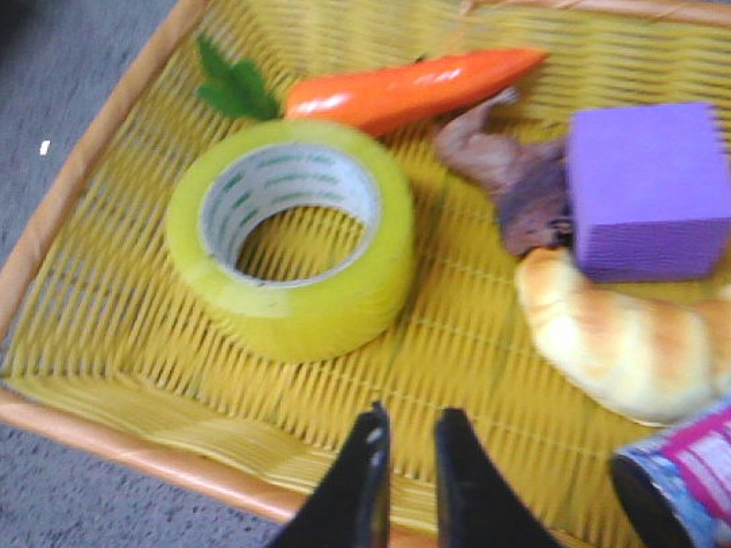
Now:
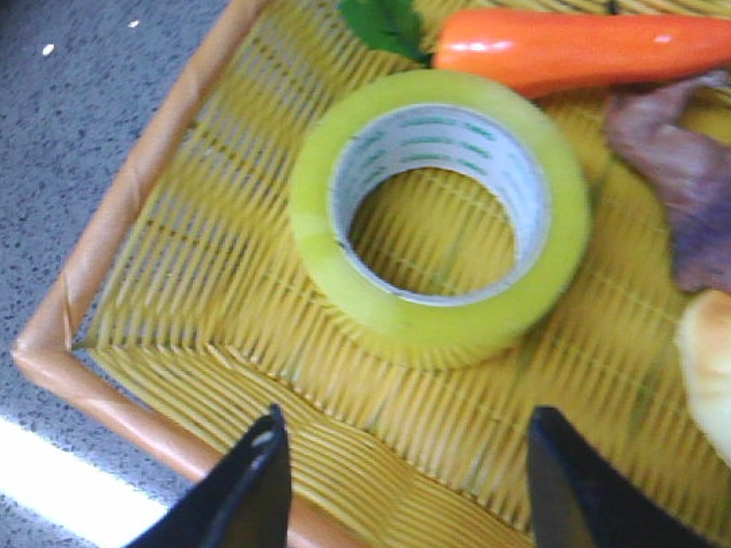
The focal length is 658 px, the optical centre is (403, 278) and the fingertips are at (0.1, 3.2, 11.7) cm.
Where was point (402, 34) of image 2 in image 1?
[260, 108]
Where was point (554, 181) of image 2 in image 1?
[382, 180]
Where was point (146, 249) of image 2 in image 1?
[50, 294]
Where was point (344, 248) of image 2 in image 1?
[216, 260]
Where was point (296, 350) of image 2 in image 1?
[198, 369]
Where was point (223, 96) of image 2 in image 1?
[108, 169]
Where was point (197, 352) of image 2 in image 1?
[107, 378]
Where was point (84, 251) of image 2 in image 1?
out of view
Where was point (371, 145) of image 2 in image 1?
[235, 185]
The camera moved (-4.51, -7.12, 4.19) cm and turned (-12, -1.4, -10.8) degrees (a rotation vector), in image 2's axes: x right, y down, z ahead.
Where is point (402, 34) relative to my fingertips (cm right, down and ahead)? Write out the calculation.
Same point in image 1: (260, 108)
Lens distortion: small
With the camera's turn undone = (260, 108) rotated by (12, 1.4, 10.8) degrees = (316, -73)
Shift in y = -73 − 34 = -107 px
Pixels from centre = -73 − 278 = -351 px
Depth = (focal length × move down − pixels from centre × move ahead) ÷ shift = (658 × (-7.12) − (-351) × 4.19) ÷ (-107) = (-4684.96 − (-1470.69)) ÷ (-107) = -3214.27 ÷ (-107) = 30.0 cm
Right of the camera = (x − centre x) × depth ÷ focal length = (402 − 403) × 30.0 ÷ 658 = 0.0 cm
Down from the camera = (y − centre y) × depth ÷ focal length = (34 − 278) × 30.0 ÷ 658 = -11.1 cm
From the fingertips = (right, down, depth) − fingertips = (0.0, -11.1, 30.0) − (0.1, 3.2, 11.7) = (-0.1, -14.3, 18.3) cm
Between the fingers? no
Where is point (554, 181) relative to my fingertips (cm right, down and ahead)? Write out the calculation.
Same point in image 1: (382, 180)
Lens distortion: small
With the camera's turn undone = (382, 180) rotated by (12, 1.4, 10.8) degrees = (431, 32)
Shift in y = 32 − 181 = -149 px
Pixels from centre = 32 − 278 = -246 px
Depth = (focal length × move down − pixels from centre × move ahead) ÷ shift = (658 × (-7.12) − (-246) × 4.19) ÷ (-149) = (-4684.96 − (-1030.74)) ÷ (-149) = -3654.22 ÷ (-149) = 24.5 cm
Right of the camera = (x − centre x) × depth ÷ focal length = (554 − 403) × 24.5 ÷ 658 = 5.6 cm
Down from the camera = (y − centre y) × depth ÷ focal length = (181 − 278) × 24.5 ÷ 658 = -3.6 cm
From the fingertips = (right, down, depth) − fingertips = (5.6, -3.6, 24.5) − (0.1, 3.2, 11.7) = (5.5, -6.8, 12.8) cm
Between the fingers? no
